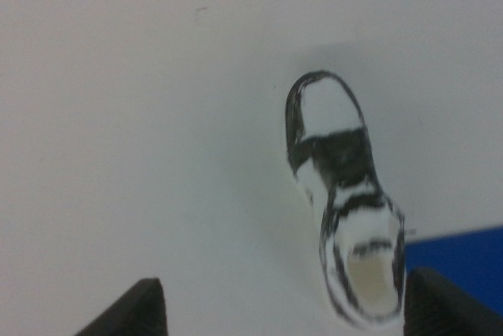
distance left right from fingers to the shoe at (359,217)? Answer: right: 0.040 metres
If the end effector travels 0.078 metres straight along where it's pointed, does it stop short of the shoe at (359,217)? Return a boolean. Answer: true
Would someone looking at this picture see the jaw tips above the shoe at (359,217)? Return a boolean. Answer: false
